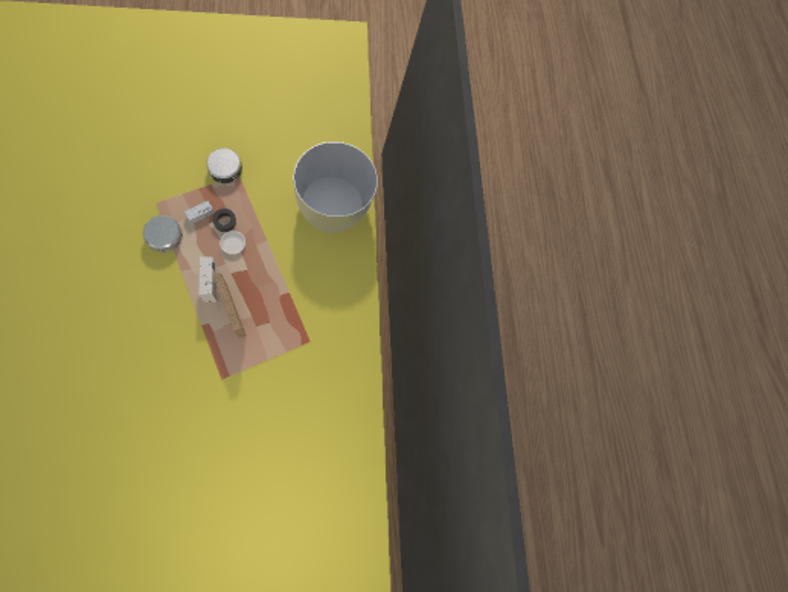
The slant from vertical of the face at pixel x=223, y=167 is 89 deg.
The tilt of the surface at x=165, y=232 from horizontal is 0 deg.
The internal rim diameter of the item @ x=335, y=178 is 0.19 m.
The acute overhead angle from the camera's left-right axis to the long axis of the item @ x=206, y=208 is 33 deg.
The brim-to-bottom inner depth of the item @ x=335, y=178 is 0.13 m.
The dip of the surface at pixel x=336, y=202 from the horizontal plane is 0 deg.
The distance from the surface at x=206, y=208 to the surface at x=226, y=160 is 0.13 m.
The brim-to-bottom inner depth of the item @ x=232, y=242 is 0.01 m.
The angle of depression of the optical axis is 71 deg.
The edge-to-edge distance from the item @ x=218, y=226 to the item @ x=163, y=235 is 0.08 m.
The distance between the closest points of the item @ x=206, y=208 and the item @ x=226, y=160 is 0.06 m.
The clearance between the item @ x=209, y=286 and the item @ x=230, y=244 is 0.04 m.
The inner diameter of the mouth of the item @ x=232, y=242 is 0.06 m.
